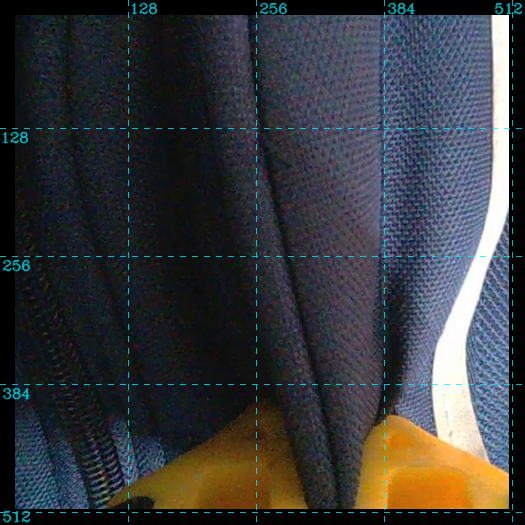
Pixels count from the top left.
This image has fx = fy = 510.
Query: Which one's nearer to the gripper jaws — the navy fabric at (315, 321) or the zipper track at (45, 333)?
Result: the navy fabric
